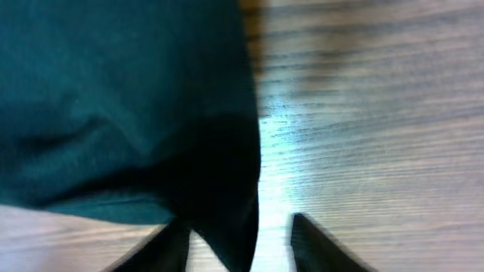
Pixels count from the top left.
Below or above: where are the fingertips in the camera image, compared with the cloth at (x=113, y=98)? below
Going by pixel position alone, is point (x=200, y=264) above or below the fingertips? below
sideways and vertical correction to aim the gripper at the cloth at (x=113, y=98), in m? 0.060 meters left and 0.039 meters up
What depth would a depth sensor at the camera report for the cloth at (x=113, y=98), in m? ~0.116 meters
